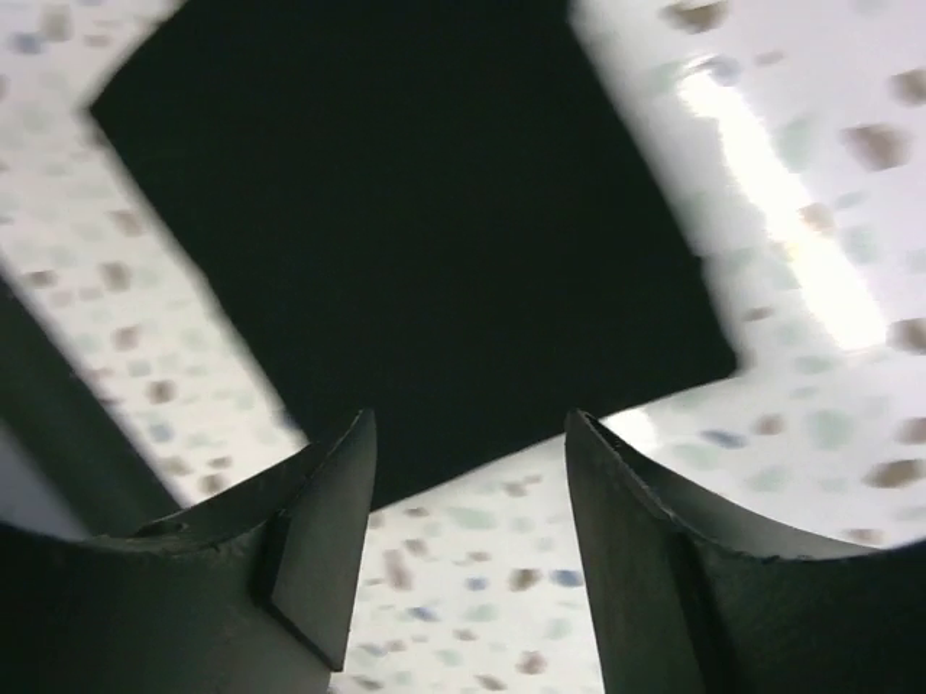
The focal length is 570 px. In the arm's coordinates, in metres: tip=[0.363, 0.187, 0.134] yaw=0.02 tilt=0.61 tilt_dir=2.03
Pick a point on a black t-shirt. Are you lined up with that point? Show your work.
Black t-shirt: pixel (407, 188)
Spot straight below the gripper: (549, 309)
Offset right in the image ≈ -0.069 m
Offset up in the image ≈ 0.053 m
Image right, in the arm's axes = (cos(yaw), sin(yaw)) = (cos(0.02), sin(0.02)) = (1.000, 0.020)
Image up, in the arm's axes = (-sin(yaw), cos(yaw)) = (-0.020, 1.000)
Move = offset right × image right + offset up × image up = -0.069 × (1.000, 0.020) + 0.053 × (-0.020, 1.000) = (-0.070, 0.052) m
Goal = tip + move = (0.363, 0.187) + (-0.070, 0.052) = (0.293, 0.239) m
Distance to move = √((-0.070)² + 0.052²) = 0.087 m
Lined up (within 0.02 m)? 0.087 ≥ 0.02, so no
